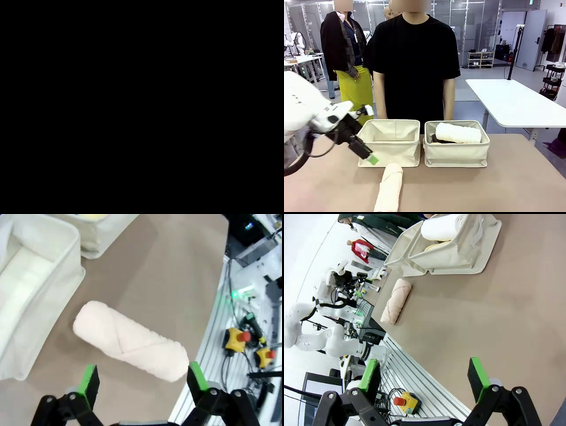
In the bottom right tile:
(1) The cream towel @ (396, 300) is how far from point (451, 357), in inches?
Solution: 16.0 inches
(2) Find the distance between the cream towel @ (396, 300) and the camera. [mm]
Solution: 694 millimetres
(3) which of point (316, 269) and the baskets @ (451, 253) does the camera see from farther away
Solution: point (316, 269)
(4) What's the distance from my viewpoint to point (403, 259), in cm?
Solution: 58.8 centimetres
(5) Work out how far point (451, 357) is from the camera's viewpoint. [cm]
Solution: 39.2 centimetres
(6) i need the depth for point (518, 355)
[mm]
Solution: 256 millimetres
